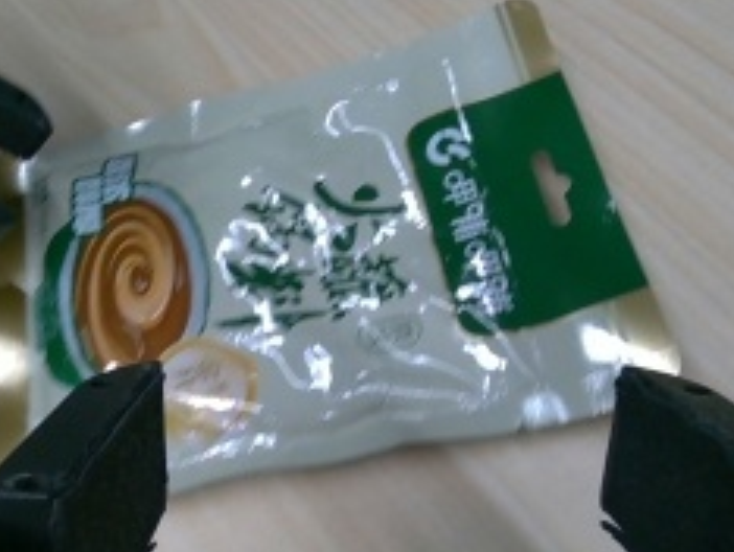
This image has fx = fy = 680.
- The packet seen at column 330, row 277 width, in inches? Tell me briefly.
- The packet seen at column 330, row 277 is roughly 6.9 inches across.
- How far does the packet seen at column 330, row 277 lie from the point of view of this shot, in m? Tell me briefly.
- The range from the camera to the packet seen at column 330, row 277 is 0.191 meters.
